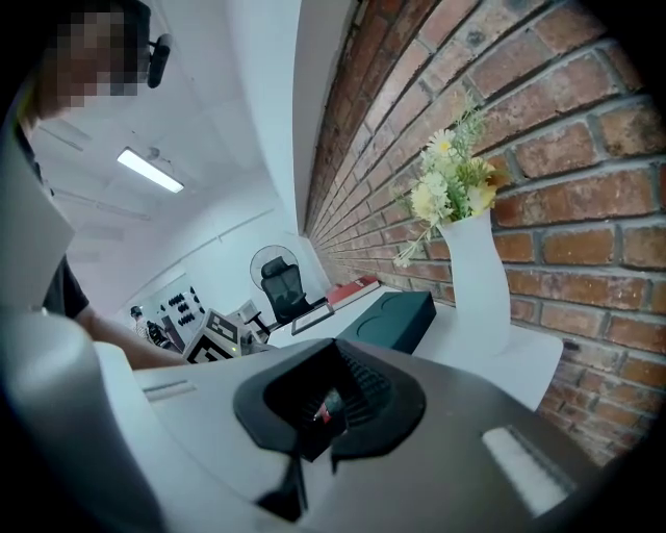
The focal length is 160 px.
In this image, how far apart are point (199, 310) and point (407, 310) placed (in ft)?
13.321

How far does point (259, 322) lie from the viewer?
4.837 feet

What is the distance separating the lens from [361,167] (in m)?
0.451

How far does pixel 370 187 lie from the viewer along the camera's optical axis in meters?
0.467

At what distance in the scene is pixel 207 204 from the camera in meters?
2.588

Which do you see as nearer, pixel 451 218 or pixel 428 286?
pixel 451 218

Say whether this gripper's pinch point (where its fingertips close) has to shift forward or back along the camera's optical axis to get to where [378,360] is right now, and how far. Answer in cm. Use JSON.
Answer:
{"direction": "back", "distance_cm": 3.0}

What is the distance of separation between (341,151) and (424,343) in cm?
64.1

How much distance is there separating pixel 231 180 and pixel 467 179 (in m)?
3.752

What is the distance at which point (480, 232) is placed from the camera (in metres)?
0.154

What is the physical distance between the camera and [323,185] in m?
0.854

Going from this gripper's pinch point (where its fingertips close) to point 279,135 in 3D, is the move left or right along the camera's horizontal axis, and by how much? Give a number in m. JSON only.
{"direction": "left", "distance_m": 0.261}

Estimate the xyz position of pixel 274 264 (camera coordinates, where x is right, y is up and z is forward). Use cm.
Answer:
(-69.1, -2.3, 169.8)

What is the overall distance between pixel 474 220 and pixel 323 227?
1.264 m

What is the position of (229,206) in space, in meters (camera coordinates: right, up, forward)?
(-2.118, 1.125, 2.691)

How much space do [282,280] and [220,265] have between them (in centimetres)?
200.6

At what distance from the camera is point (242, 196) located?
2.731 meters

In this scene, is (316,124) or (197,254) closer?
(316,124)

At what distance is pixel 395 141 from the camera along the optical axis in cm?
28.5

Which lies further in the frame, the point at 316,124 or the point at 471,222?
the point at 316,124

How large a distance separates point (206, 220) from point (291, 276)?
8.345ft

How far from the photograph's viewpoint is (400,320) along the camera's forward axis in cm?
31.5

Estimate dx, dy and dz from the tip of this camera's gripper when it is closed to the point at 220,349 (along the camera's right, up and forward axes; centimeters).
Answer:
(-14.0, -5.7, 5.3)

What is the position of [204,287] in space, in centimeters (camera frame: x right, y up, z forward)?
(-271.6, -51.7, 268.2)

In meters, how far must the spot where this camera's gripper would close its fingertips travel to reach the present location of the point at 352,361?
0.029

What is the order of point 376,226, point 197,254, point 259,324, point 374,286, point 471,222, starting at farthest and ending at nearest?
1. point 197,254
2. point 259,324
3. point 374,286
4. point 376,226
5. point 471,222

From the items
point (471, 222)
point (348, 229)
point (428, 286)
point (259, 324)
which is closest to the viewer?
point (471, 222)
